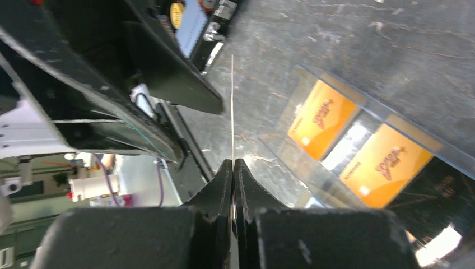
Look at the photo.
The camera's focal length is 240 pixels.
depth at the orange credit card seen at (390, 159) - 229 mm
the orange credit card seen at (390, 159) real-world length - 76 mm
